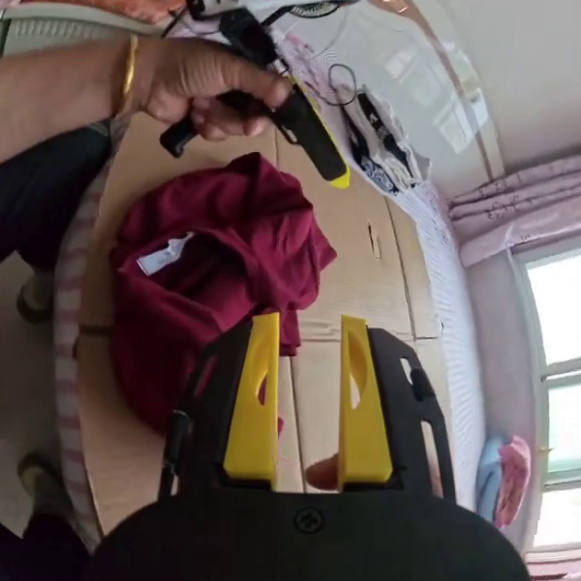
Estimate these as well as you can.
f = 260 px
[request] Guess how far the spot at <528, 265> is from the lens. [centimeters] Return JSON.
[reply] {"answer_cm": 158.1}
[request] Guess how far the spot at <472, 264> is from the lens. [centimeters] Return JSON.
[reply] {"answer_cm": 166.8}
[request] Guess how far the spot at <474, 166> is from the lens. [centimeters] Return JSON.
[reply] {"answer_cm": 138.3}
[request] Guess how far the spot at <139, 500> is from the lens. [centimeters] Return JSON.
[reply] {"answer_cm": 15.9}
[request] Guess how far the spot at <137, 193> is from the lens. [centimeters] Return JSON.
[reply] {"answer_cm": 25.5}
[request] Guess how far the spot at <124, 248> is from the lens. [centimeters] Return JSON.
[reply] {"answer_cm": 22.8}
